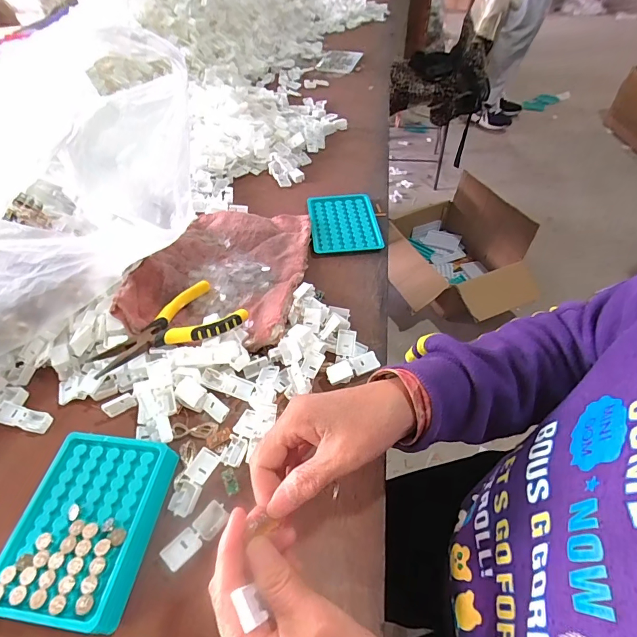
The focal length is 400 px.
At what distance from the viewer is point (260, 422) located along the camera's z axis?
1.215 ft

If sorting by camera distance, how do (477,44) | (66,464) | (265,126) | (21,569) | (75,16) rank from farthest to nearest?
1. (477,44)
2. (75,16)
3. (265,126)
4. (66,464)
5. (21,569)

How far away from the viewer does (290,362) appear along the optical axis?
409 millimetres

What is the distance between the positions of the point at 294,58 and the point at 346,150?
45.7 centimetres

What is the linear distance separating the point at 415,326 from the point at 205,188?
939 mm

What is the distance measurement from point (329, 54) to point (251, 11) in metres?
0.22

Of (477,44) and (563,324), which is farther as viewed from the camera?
(477,44)

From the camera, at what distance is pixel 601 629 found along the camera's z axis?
0.18m

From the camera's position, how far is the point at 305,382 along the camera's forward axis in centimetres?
39.9

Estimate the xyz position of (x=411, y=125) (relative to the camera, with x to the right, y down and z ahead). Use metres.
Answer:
(0.535, -1.110, 2.291)

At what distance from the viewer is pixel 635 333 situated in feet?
0.78

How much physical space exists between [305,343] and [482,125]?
236.3 centimetres

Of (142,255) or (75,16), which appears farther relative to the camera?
(75,16)

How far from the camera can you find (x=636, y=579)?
0.584 ft

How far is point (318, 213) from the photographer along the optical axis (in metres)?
0.60

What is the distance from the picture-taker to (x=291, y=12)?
3.675 ft

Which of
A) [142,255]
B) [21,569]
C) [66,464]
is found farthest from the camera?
[142,255]

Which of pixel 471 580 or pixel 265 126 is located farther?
pixel 265 126

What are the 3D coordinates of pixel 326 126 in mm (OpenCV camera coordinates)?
(16, -367, 760)

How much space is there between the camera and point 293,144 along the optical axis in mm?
696

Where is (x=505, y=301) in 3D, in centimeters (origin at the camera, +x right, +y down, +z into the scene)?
(60.8, -5.7, 129.4)

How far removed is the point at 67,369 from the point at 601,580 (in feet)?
1.54

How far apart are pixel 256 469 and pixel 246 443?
11.5cm
